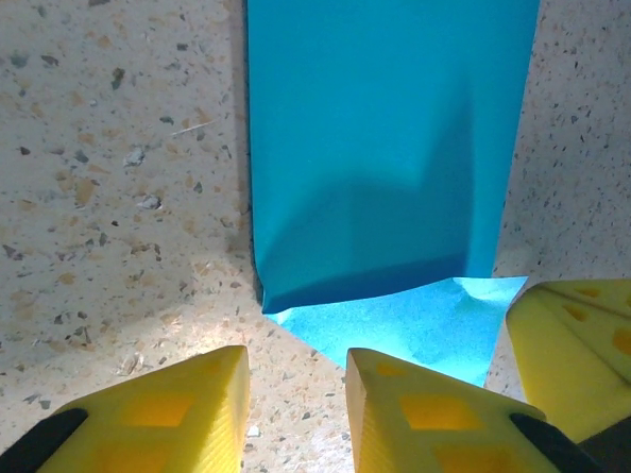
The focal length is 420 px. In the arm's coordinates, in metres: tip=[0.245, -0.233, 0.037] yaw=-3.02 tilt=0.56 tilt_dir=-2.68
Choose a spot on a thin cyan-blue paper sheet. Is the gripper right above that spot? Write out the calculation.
Thin cyan-blue paper sheet: pixel (389, 66)
Where the gripper would land: (248, 315)
Offset right in the image ~ 0.043 m
Offset up in the image ~ 0.067 m
Image right, in the arm's axes = (cos(yaw), sin(yaw)) = (cos(-3.02), sin(-3.02)) = (-0.993, -0.121)
Image up, in the arm's axes = (-sin(yaw), cos(yaw)) = (0.121, -0.993)
Move = offset right * image right + offset up * image up = 0.043 * (-0.993, -0.121) + 0.067 * (0.121, -0.993) = (-0.035, -0.072) m
New position = tip + move = (0.245, -0.233) + (-0.035, -0.072) = (0.210, -0.305) m
Length of the move = sqrt((-0.035)**2 + (-0.072)**2) = 0.080 m
Lined up (within 0.02 m)? 0.080 >= 0.02, so no
